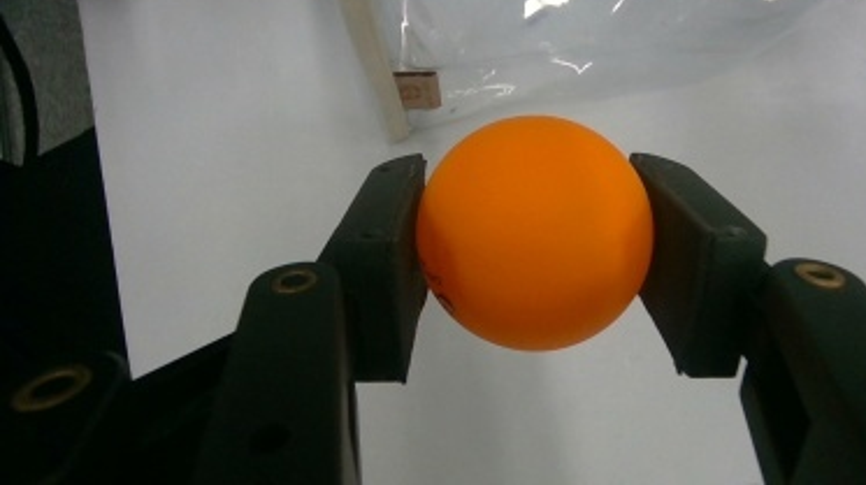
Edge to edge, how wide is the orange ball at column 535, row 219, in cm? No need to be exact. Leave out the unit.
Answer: 4
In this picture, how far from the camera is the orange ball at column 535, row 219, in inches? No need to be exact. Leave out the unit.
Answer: 3
